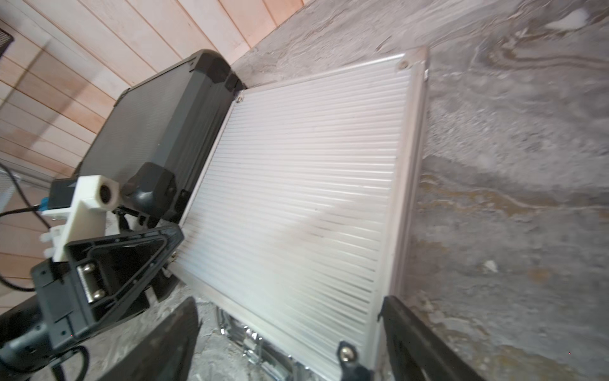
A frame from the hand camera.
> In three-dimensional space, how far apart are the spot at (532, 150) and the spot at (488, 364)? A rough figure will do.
Approximately 14 cm.
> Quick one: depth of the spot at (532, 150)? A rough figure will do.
Somewhere near 15 cm.
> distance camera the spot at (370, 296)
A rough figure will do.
Approximately 11 cm.
